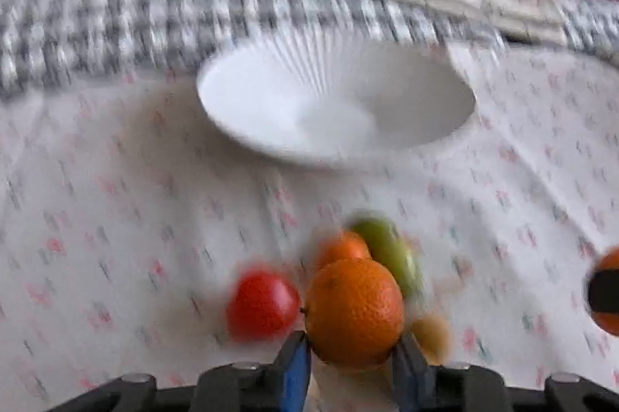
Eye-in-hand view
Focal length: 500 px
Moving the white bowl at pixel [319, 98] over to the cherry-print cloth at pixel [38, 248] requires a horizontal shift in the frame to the left.
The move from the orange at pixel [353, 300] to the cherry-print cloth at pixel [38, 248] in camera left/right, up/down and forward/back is 197 mm to the left, 5 mm up and 139 mm forward.
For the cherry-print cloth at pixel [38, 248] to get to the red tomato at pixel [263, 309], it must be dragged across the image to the right.
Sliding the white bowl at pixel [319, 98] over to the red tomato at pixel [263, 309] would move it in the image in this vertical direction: down.
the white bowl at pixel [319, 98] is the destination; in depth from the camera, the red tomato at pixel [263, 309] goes farther
